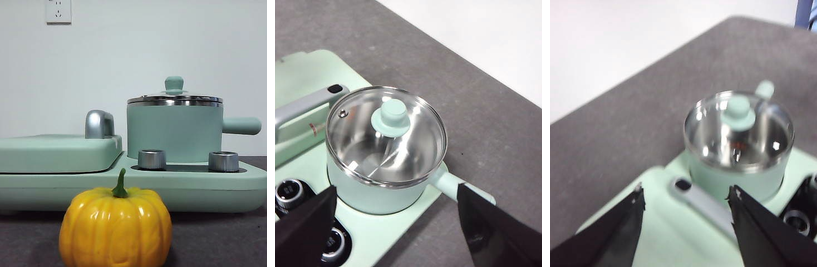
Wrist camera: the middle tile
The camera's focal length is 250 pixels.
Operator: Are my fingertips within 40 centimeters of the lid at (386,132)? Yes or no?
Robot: Yes.
